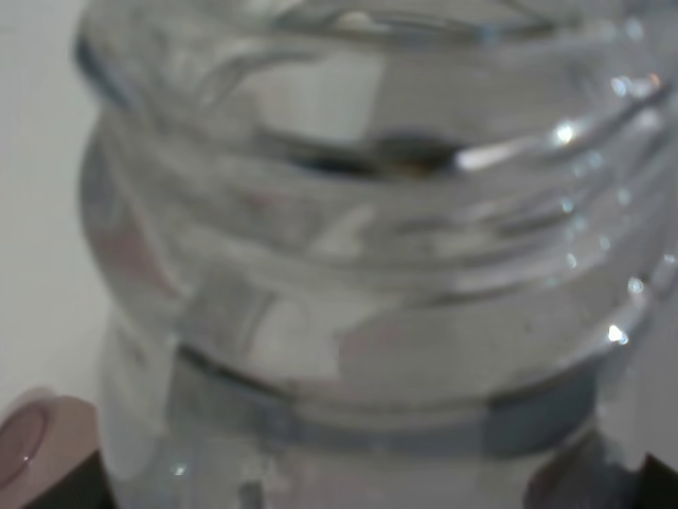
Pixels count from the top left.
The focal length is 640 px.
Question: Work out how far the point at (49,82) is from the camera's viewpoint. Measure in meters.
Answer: roughly 0.293 m

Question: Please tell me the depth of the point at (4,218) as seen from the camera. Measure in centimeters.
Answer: roughly 30.2 cm

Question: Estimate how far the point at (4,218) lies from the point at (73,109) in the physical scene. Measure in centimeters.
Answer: roughly 6.1 cm

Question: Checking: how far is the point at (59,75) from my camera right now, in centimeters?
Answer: roughly 29.8 cm

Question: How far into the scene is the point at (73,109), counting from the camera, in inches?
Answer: roughly 12.4 in

